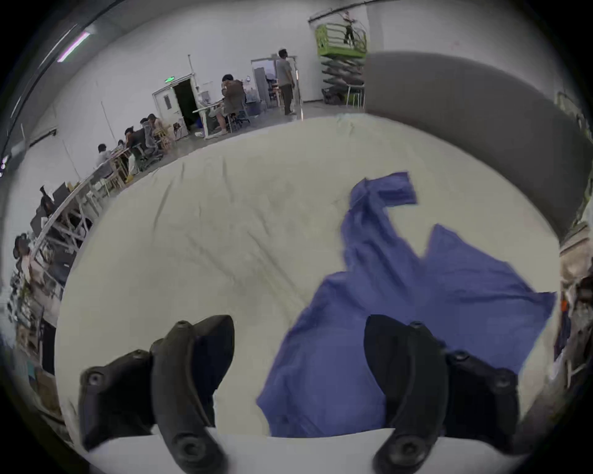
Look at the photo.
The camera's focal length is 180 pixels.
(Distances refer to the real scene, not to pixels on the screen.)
| dist the spot at [178, 235] to the spot at [443, 222] | 55.7cm |
| distance camera to the spot at [178, 235] | 33.3cm |
| closer to viewer the spot at [366, 147] vs the spot at [300, 279] | the spot at [300, 279] |
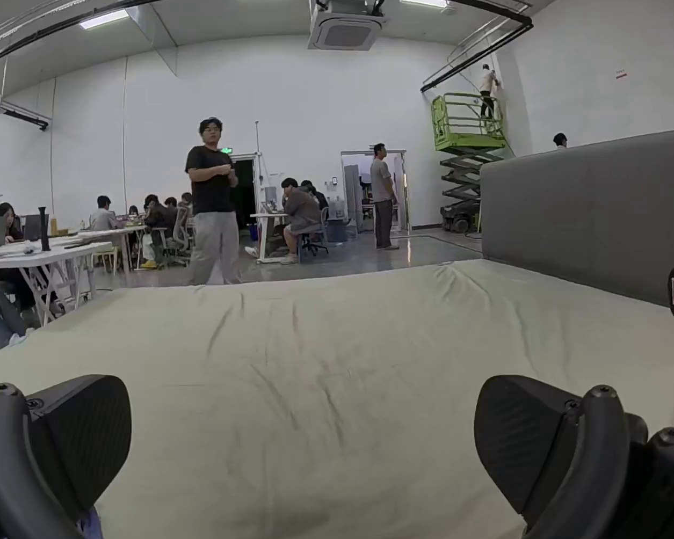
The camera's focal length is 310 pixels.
| dist the spot at [354, 13] to the spot at [214, 292] | 396.0cm |
| distance camera to the spot at [157, 157] | 612.3cm |
| closer to viewer the spot at [547, 116] vs the spot at [354, 13] | the spot at [354, 13] |
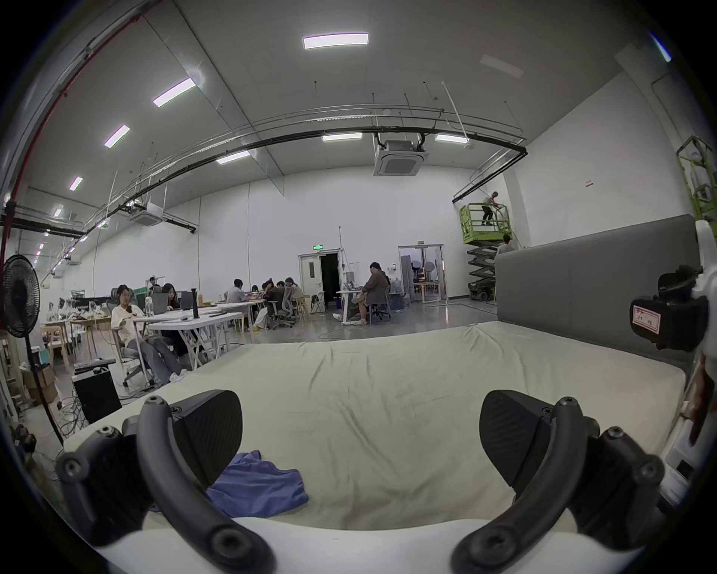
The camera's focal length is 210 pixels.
| dist the spot at [323, 239] to the spot at [309, 227] | 69.8cm |
| distance camera to the spot at [462, 217] | 654.5cm |
| closer to viewer the spot at [463, 445] vs the spot at [423, 317] | the spot at [463, 445] |
